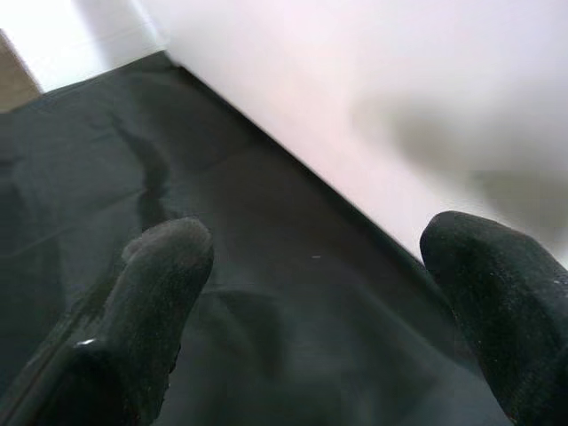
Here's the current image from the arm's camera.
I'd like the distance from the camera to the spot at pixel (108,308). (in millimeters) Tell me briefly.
60 millimeters.
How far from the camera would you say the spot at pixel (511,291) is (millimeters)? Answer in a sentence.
That's 65 millimeters.
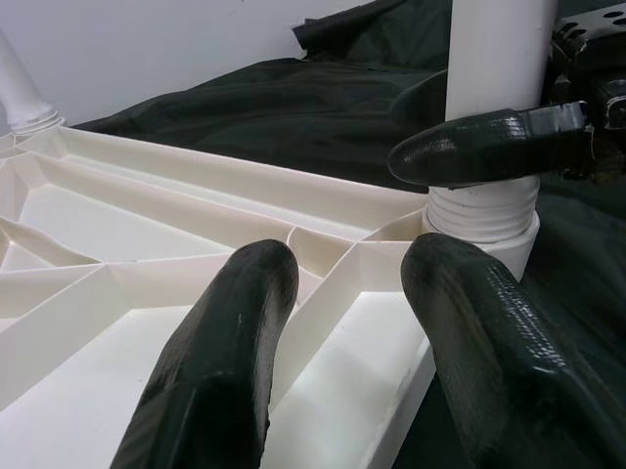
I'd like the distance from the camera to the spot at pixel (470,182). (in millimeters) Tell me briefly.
144 millimeters.
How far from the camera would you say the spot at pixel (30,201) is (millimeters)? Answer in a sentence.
That's 335 millimeters.
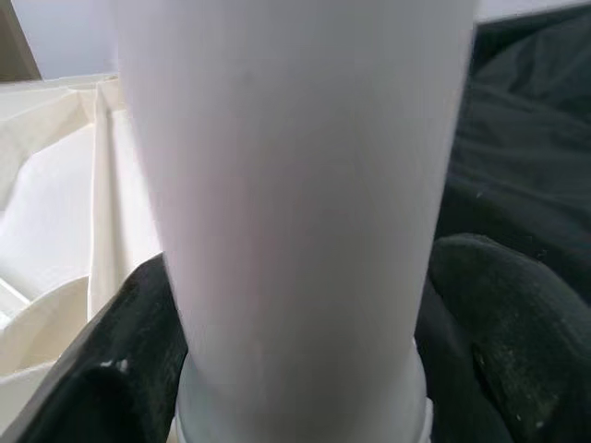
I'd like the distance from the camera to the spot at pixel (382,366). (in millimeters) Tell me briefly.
62 millimeters.
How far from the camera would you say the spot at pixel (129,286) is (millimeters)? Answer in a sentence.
That's 66 millimeters.
